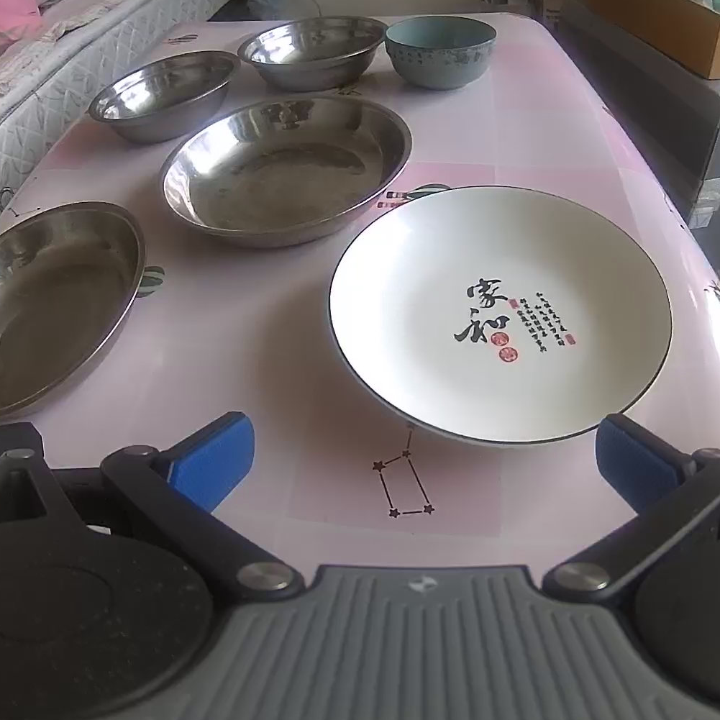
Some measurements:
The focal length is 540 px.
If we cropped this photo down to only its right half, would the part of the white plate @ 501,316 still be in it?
yes

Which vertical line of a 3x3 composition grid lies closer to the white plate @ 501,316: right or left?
right

